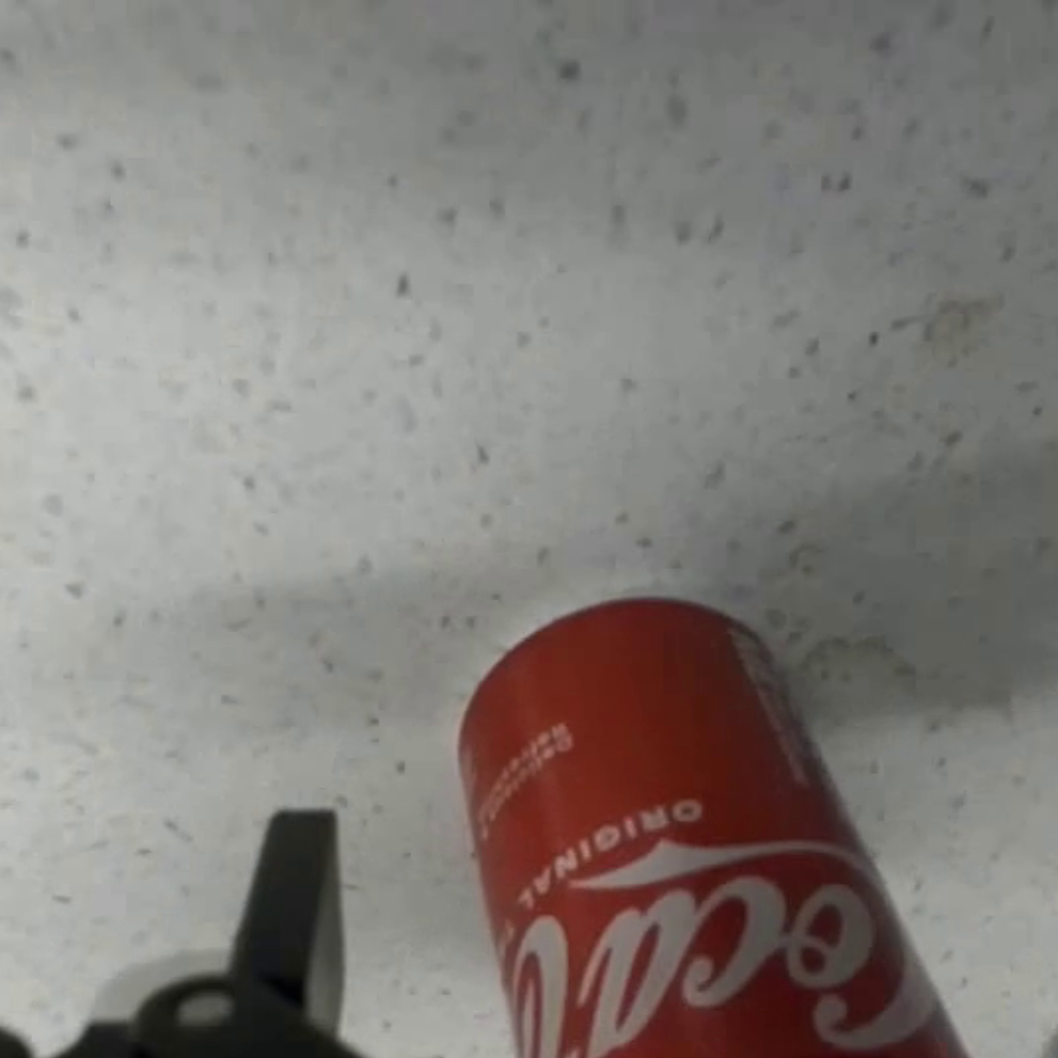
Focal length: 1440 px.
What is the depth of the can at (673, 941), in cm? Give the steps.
Real span ≈ 5.1 cm
Opposite edges: (510, 1023), (864, 847)
Apparent span = √((864 − 510)² + (1023 − 847)²) = 395 px
Depth = focal length × real span / apparent span = 1440 × 5.1 / 395 = 18.6 cm
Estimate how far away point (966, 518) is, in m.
0.233
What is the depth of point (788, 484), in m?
0.224
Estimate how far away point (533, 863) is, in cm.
19.6
